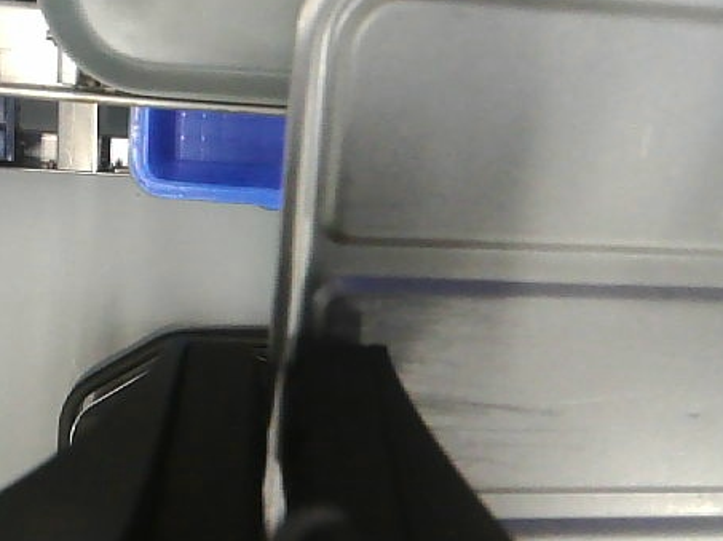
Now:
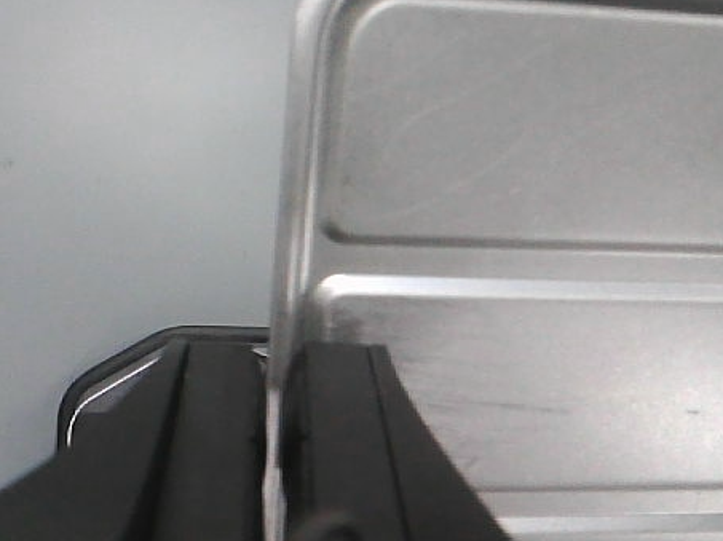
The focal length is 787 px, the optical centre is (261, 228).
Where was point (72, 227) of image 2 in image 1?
[72, 231]
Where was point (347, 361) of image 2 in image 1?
on the gripper
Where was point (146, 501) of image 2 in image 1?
on the gripper
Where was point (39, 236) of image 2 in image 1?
[39, 240]
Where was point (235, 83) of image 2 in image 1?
hidden
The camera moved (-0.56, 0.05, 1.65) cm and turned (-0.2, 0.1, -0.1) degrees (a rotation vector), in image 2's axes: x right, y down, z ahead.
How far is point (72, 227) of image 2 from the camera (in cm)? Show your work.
Match in image 1: (72, 231)
Lens distortion: small
Corrected for the turn = (72, 231) rotated by (0.2, -0.1, 0.1) degrees = (71, 228)
Parallax in x = 71 - 72 = -1 px, too small to triangulate
Depth by eye ≈ 94.7 cm
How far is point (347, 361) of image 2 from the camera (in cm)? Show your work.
Match in image 1: it moves with the camera, so can't triangulate
Depth by eye ≈ 11.3 cm
